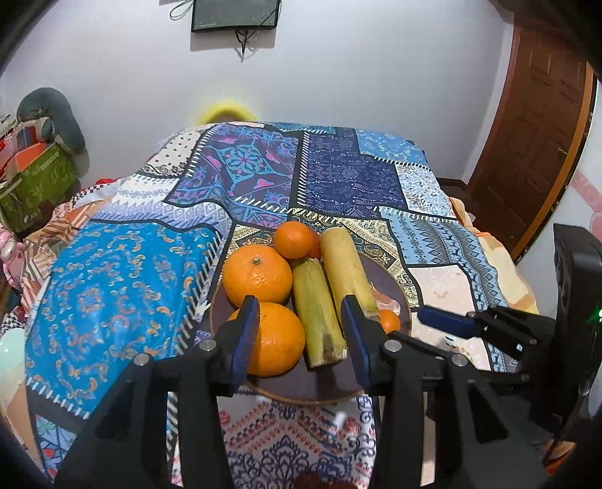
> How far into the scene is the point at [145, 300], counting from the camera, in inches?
Approximately 7.2 in
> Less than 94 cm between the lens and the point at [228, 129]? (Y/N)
Y
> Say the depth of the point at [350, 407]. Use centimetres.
Approximately 15.8 cm
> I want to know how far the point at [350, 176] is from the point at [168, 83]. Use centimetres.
Approximately 106.9 cm
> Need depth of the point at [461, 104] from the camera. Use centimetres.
Approximately 124.1 cm
